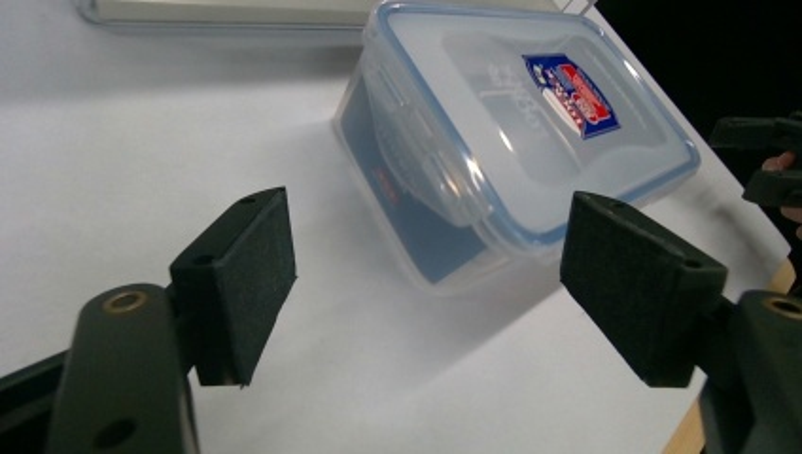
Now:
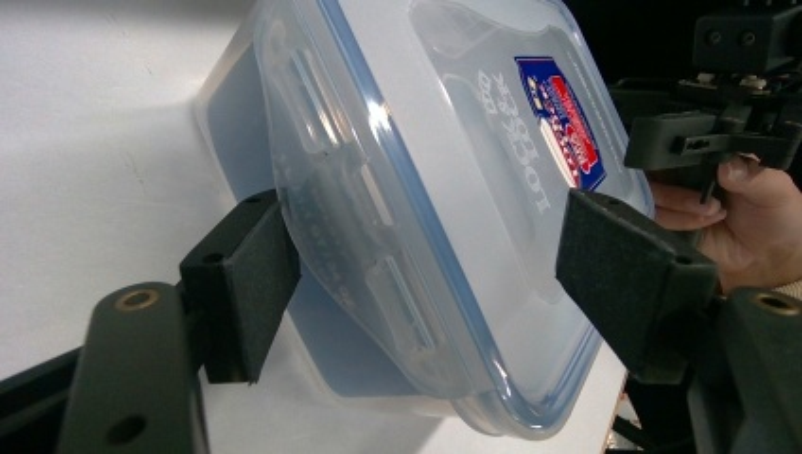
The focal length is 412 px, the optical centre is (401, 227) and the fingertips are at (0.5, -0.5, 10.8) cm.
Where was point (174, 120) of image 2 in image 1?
[323, 129]
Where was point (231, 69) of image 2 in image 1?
[353, 91]
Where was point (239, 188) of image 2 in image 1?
[361, 161]
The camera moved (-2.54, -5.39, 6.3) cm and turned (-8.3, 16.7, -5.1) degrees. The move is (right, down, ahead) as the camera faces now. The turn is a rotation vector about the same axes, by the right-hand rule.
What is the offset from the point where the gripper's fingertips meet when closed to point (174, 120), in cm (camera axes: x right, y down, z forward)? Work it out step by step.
In image 1: (323, 129)
Lens distortion: small
Corrected for the turn = (323, 129) rotated by (8.3, -16.7, 5.1) degrees = (193, 35)
Disparity in y = 35 − 120 = -85 px
Pixels from centre = 35 − 227 = -192 px
Depth = (focal length × move down − pixels from centre × move ahead) / disparity = (412 × (-5.39) − (-192) × 6.3) / (-85) = (-2220.68 − (-1209.6)) / (-85) = -1011.08 / (-85) = 11.9 cm
Right of the camera = (x − centre x) × depth / focal length = (174 − 401) × 11.9 / 412 = -6.6 cm
Down from the camera = (y − centre y) × depth / focal length = (120 − 227) × 11.9 / 412 = -3.1 cm
From the fingertips = (right, down, depth) − fingertips = (-6.6, -3.1, 11.9) − (0.5, -0.5, 10.8) = (-7.1, -2.6, 1.1) cm
Would the fingertips close on that exact spot? no
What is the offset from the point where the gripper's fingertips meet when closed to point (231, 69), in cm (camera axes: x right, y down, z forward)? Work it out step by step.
In image 1: (353, 91)
Lens distortion: small
Corrected for the turn = (353, 91) rotated by (8.3, -16.7, 5.1) degrees = (233, -4)
Disparity in y = -4 − 69 = -73 px
Pixels from centre = -4 − 227 = -231 px
Depth = (focal length × move down − pixels from centre × move ahead) / disparity = (412 × (-5.39) − (-231) × 6.3) / (-73) = (-2220.68 − (-1455.3)) / (-73) = -765.38 / (-73) = 10.5 cm
Right of the camera = (x − centre x) × depth / focal length = (231 − 401) × 10.5 / 412 = -4.3 cm
Down from the camera = (y − centre y) × depth / focal length = (69 − 227) × 10.5 / 412 = -4.0 cm
From the fingertips = (right, down, depth) − fingertips = (-4.3, -4.0, 10.5) − (0.5, -0.5, 10.8) = (-4.8, -3.5, -0.3) cm
Would the fingertips close on that exact spot? no
